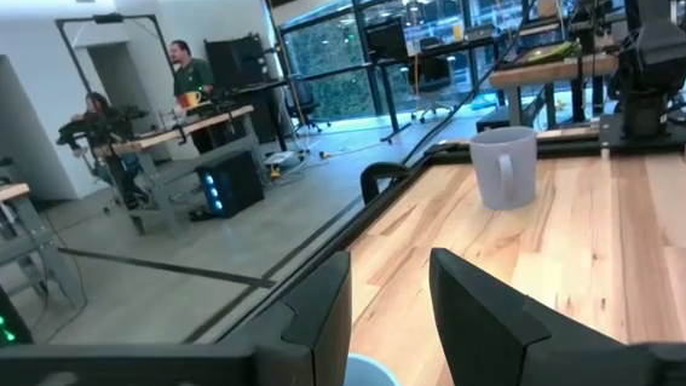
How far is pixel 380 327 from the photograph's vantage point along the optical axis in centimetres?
38.4

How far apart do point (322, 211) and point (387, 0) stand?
2988 mm

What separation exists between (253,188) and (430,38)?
90.97 inches

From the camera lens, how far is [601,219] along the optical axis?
1.520ft

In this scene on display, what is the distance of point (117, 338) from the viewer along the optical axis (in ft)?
6.816

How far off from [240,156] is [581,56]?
108.79 inches

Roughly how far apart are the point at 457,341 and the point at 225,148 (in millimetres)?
3694

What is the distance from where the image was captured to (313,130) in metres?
5.705

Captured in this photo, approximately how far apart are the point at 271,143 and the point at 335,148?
920 mm

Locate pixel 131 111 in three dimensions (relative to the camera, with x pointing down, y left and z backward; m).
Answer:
(-0.685, 1.788, -3.345)

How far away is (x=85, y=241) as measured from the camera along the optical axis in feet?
12.885

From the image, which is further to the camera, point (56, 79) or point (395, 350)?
point (56, 79)

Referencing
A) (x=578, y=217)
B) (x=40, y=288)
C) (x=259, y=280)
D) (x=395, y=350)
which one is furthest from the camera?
(x=40, y=288)

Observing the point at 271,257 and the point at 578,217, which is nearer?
the point at 578,217

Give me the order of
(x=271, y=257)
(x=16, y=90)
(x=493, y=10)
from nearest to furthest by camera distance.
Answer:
(x=271, y=257)
(x=493, y=10)
(x=16, y=90)

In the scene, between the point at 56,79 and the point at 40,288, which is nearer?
the point at 40,288

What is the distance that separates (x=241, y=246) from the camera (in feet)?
9.351

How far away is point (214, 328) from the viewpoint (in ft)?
6.395

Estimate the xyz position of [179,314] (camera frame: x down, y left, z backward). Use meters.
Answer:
(0.667, 0.898, -2.161)

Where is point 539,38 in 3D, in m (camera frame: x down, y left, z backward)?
(-0.875, -1.109, -2.182)

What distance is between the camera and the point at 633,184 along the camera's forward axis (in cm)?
52.5

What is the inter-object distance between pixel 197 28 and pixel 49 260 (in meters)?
3.506

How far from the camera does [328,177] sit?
4002 mm
